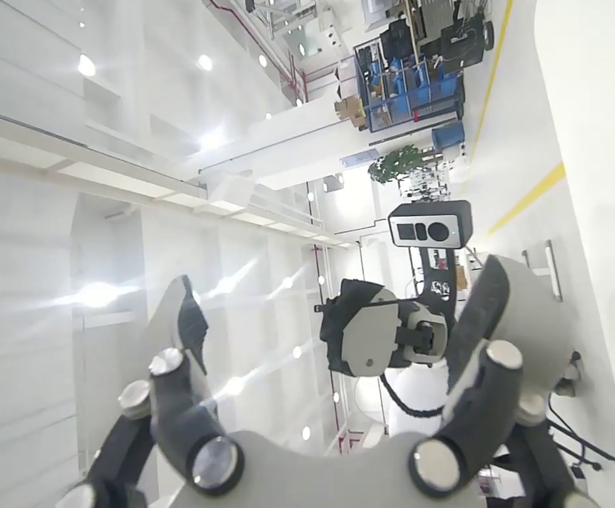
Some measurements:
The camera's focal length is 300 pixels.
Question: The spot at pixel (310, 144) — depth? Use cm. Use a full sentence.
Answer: Seen from the camera, the spot at pixel (310, 144) lies at a depth of 585.3 cm.

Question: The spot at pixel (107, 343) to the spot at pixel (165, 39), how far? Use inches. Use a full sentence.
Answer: The straight-line distance between the spot at pixel (107, 343) and the spot at pixel (165, 39) is 187.1 in.

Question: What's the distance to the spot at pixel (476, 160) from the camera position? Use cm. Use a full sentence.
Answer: The camera sees the spot at pixel (476, 160) at a depth of 433.1 cm.

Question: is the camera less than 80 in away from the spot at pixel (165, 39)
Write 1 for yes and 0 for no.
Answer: 0

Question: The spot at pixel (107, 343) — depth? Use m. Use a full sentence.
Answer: The z-distance from the camera to the spot at pixel (107, 343) is 4.402 m.

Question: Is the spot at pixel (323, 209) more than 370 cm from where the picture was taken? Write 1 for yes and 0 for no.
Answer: 1

